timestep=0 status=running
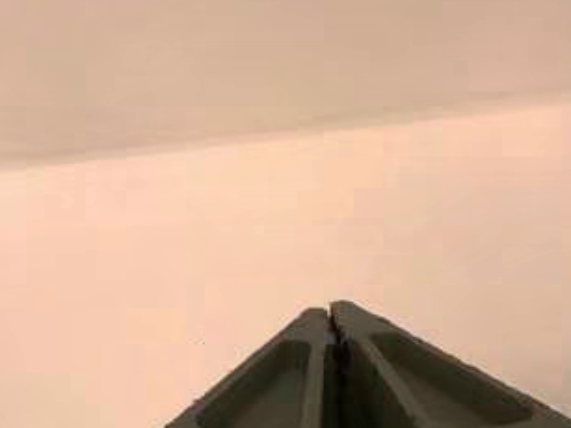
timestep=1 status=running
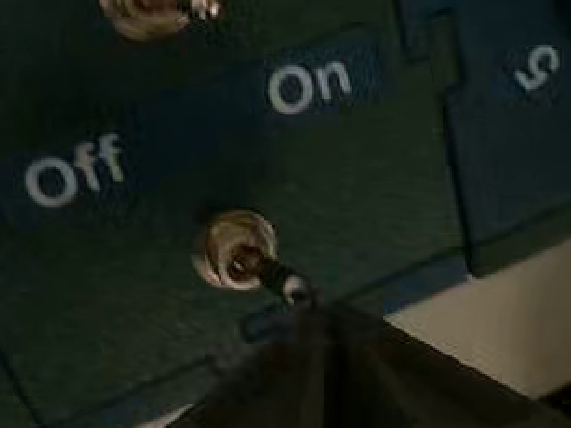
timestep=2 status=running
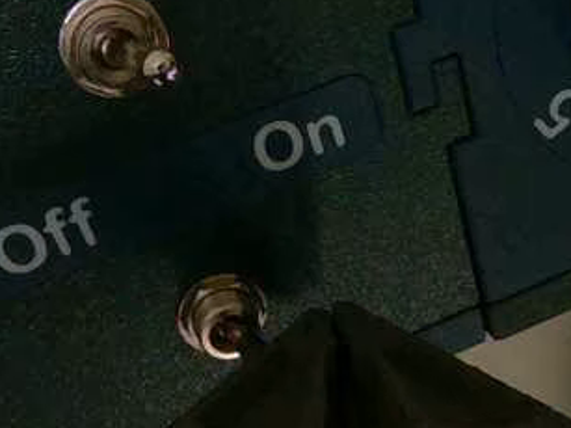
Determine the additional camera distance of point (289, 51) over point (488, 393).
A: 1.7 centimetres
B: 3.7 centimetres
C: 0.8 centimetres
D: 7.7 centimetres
B
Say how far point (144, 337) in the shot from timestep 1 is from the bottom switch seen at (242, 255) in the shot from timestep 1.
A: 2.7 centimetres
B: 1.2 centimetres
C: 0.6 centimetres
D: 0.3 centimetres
A
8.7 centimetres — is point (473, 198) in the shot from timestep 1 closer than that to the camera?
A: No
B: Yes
A
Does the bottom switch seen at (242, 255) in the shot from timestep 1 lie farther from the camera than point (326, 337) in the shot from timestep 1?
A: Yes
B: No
A
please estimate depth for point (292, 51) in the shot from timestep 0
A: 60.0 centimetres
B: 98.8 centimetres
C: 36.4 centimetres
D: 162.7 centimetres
A
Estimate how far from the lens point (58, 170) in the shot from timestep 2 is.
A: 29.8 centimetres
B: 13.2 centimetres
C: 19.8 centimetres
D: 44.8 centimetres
B
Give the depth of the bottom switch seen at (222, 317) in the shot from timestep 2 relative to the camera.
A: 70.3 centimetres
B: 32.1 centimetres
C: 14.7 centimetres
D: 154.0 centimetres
C
